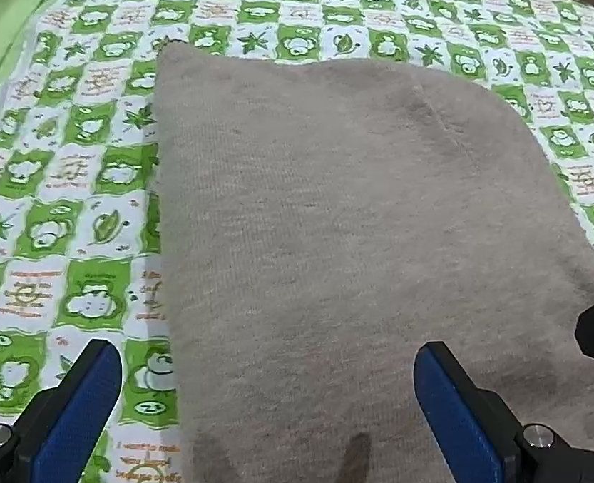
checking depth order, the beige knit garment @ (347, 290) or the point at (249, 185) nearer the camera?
beige knit garment @ (347, 290)
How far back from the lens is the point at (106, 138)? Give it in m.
0.284
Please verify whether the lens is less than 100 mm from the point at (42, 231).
No.
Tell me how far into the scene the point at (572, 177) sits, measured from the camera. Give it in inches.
12.2
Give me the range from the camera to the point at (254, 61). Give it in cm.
27.4
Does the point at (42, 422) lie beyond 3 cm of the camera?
Yes.
